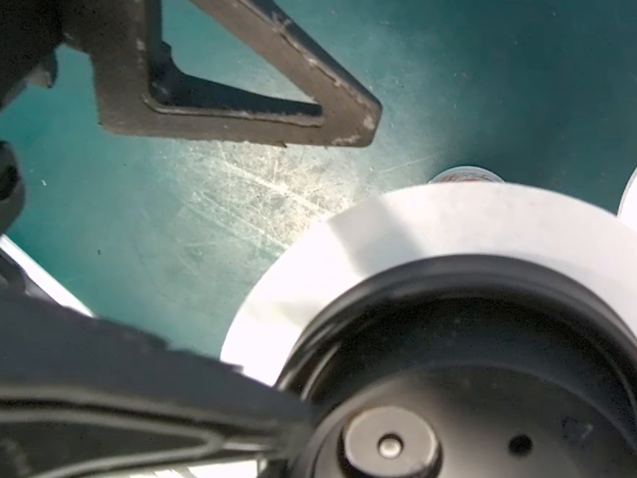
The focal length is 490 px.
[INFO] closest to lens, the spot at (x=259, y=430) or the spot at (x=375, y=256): the spot at (x=259, y=430)
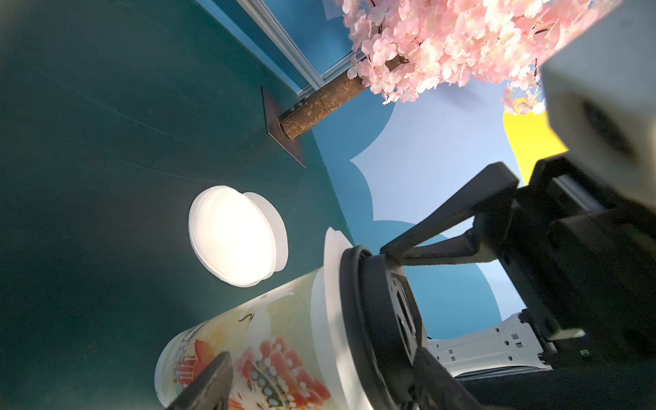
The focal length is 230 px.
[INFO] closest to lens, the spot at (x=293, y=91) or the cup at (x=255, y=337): the cup at (x=255, y=337)
